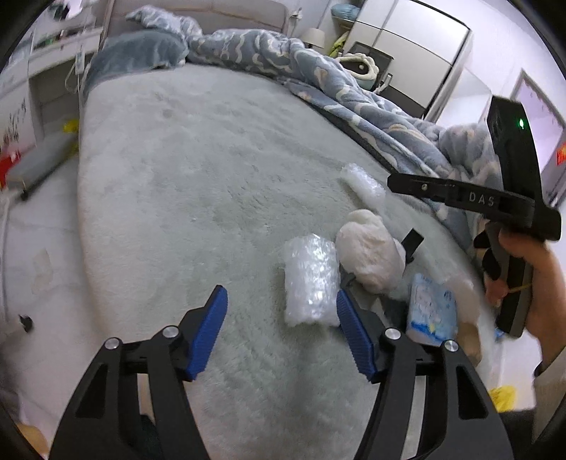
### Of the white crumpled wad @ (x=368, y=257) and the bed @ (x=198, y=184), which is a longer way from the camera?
the bed

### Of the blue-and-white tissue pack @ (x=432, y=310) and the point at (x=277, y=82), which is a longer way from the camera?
the point at (x=277, y=82)

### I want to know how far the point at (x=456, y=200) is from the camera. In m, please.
0.110 meters

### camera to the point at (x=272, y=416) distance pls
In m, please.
0.096 meters

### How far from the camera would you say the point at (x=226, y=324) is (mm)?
129 millimeters

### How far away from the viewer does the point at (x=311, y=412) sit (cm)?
10.2 centimeters

